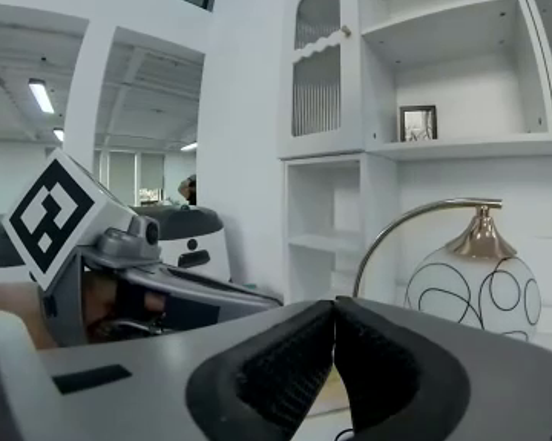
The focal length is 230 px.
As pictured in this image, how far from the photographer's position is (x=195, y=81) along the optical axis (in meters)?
2.614

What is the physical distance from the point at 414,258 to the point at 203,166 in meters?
1.648

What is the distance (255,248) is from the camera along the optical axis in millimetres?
1344

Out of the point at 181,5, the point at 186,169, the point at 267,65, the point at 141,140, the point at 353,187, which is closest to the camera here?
the point at 353,187

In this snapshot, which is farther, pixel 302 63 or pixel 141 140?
pixel 141 140

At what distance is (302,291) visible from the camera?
79.7cm

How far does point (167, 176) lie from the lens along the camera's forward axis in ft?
18.714

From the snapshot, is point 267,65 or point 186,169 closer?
point 267,65

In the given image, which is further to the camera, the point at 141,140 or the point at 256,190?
the point at 141,140

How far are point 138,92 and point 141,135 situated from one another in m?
2.265

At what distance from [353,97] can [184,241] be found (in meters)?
0.960

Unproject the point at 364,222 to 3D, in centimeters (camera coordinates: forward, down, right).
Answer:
(52.2, 0.9, 20.6)

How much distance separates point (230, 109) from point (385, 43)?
1180mm

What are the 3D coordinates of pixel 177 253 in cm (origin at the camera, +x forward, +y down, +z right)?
(109.0, 15.5, -45.6)

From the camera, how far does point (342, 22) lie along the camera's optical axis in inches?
18.56

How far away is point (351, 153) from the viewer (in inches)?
20.58

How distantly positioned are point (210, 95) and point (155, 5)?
1.026 m

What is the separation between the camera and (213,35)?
1.690 metres

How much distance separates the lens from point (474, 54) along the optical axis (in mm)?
394

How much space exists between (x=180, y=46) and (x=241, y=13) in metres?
0.691

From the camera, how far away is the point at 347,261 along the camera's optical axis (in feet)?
2.805

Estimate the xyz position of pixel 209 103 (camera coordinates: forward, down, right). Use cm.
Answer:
(171.5, -89.4, -56.1)

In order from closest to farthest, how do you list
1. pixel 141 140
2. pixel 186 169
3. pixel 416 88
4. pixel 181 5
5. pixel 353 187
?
pixel 416 88
pixel 353 187
pixel 181 5
pixel 141 140
pixel 186 169
